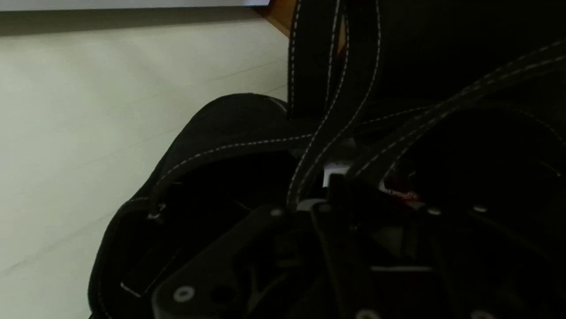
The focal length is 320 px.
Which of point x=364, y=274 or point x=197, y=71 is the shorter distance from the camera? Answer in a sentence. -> Between point x=364, y=274 and point x=197, y=71, the one closer to the camera is point x=364, y=274.
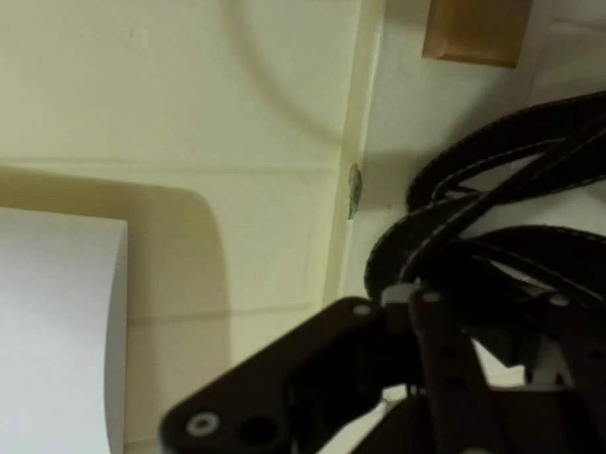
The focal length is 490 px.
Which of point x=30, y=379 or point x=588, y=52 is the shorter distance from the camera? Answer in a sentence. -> Between point x=30, y=379 and point x=588, y=52, the one closer to the camera is point x=30, y=379.
